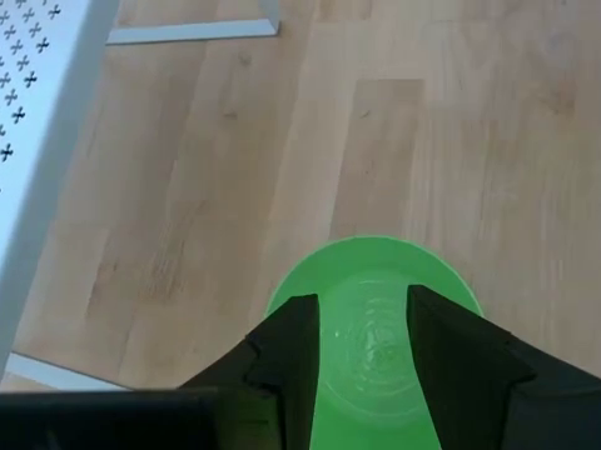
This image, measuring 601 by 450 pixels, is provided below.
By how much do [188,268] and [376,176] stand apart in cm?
15.4

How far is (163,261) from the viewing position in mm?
316

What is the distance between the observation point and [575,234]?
226mm

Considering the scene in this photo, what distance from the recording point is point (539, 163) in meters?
0.24

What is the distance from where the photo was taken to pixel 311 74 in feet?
1.03

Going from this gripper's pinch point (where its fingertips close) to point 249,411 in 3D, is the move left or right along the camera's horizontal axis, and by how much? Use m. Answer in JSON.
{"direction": "left", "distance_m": 0.021}

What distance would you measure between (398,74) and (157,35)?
234mm

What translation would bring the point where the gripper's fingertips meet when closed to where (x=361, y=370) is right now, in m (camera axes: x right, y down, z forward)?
(0.020, 0.067, 0.130)

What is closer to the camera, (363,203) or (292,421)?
(292,421)

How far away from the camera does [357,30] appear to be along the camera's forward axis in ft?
1.02

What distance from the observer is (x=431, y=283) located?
0.715ft

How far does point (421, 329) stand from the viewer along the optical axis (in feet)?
0.30

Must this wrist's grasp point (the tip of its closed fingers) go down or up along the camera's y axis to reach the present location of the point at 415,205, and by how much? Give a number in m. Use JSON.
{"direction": "up", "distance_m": 0.033}

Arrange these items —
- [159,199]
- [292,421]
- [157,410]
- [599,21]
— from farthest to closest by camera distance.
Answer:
[159,199], [599,21], [292,421], [157,410]

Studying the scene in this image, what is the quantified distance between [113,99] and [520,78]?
34.1 cm

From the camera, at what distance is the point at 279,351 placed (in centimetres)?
7.0

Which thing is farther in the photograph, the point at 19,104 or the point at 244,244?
the point at 244,244

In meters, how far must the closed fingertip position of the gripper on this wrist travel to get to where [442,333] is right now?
0.03

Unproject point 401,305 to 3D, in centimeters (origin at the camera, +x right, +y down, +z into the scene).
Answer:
(6.1, 4.8, 24.0)

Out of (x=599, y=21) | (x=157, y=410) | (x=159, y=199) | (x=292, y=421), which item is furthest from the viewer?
(x=159, y=199)

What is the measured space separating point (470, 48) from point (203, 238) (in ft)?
0.77

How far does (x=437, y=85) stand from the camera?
27.8 centimetres

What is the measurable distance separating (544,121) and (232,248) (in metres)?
0.23

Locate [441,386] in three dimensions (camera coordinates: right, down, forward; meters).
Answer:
(0.029, 0.033, 0.081)

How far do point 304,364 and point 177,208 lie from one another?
0.886 feet

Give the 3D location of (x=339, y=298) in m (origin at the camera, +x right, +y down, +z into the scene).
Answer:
(0.025, 0.045, 0.251)

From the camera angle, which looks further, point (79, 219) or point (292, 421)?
point (79, 219)
